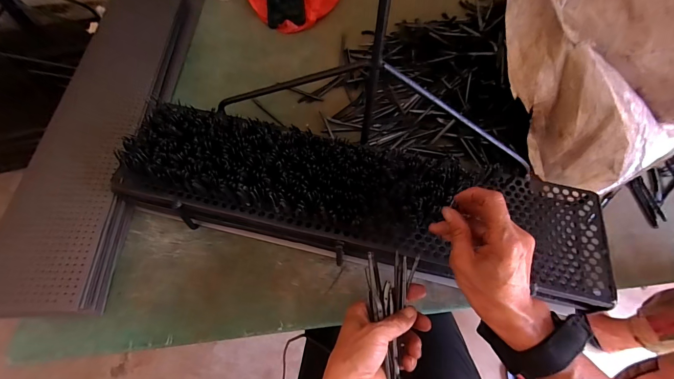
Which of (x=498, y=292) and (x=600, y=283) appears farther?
(x=600, y=283)

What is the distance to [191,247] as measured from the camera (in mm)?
467

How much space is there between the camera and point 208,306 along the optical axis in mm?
424

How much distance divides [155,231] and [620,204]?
0.694m

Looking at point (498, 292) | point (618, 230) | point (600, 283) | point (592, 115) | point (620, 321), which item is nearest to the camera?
point (498, 292)

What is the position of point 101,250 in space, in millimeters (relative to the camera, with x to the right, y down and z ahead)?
(-309, 81, 430)

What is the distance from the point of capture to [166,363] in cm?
88.2

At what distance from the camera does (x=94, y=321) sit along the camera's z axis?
0.407m

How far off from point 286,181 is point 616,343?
3.393ft

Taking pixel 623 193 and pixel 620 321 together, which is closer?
pixel 623 193

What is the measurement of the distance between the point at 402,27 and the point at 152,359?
1.036m

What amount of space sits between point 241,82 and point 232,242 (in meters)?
0.323

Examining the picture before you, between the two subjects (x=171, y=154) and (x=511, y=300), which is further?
(x=171, y=154)

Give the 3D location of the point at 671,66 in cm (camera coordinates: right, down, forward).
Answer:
(41.0, -15.1, 40.1)

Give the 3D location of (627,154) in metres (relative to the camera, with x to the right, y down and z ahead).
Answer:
(0.392, -0.048, 0.441)

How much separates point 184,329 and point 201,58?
49.7 cm

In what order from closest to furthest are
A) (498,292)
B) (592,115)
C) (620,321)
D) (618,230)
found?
(498,292), (592,115), (618,230), (620,321)

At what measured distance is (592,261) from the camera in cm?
37.9

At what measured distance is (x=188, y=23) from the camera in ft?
2.232

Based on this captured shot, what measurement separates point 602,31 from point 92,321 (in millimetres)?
727

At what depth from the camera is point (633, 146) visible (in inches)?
17.43

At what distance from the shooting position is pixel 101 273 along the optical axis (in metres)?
0.425

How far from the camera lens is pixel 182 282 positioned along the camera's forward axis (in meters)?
0.436
